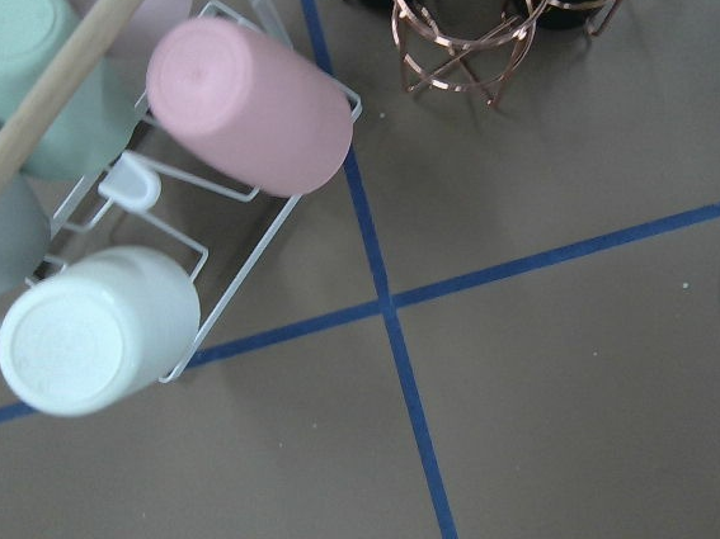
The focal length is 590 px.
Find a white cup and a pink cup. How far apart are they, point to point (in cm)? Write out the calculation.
White cup: at (107, 326), depth ≈ 24.6 cm
Pink cup: at (250, 107), depth ≈ 25.9 cm
Difference across the image ≈ 11.0 cm
Depth difference = 25.9 - 24.6 = 1.3 cm
Distance = √(difference across the image² + depth difference²) = √(11.0² + 1.3²) = 11.1 cm
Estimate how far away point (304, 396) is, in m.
0.395
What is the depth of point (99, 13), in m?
0.246
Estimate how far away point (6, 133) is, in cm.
24.2
